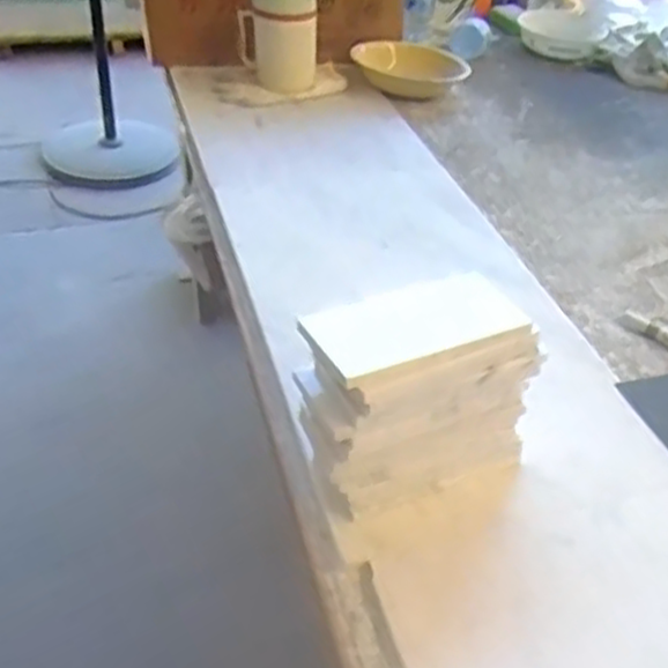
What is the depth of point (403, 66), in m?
1.316
